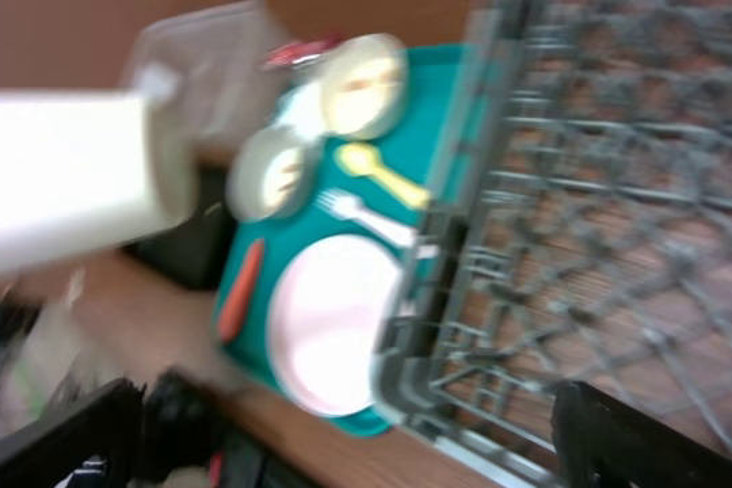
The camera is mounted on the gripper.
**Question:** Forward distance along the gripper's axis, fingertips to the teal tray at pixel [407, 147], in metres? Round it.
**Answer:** 0.41

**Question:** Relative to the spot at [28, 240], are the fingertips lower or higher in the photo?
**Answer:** Lower.

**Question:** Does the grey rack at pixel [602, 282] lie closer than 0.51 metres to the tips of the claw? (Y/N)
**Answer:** Y.

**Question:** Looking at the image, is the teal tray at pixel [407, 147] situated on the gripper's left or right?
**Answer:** right

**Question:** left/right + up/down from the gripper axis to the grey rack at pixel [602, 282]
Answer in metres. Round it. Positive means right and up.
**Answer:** 0.19, -0.10

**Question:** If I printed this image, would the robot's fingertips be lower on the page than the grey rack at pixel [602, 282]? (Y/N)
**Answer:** Y.

